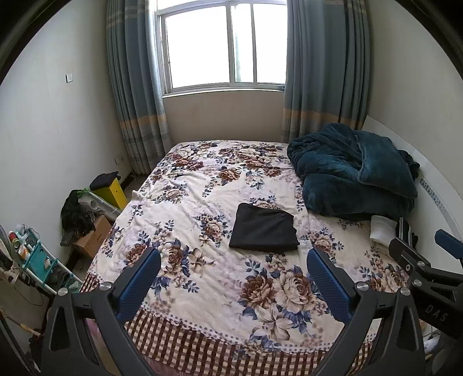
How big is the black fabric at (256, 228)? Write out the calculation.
Real size ≈ 30.8 cm
Opposite edges: (234, 224), (296, 236)
Apparent size = sqrt((296 - 234)^2 + (236 - 224)^2) = 63 px
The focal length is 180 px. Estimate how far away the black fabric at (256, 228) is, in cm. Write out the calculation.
Depth = focal length * real size / apparent size = 180 * 30.8 / 63 = 88.0 cm
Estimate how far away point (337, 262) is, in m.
0.68
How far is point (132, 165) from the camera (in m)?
2.03
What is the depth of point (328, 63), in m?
1.22
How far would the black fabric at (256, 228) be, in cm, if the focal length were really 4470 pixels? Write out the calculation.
Depth = focal length * real size / apparent size = 4470 * 30.8 / 63 = 2185.3 cm
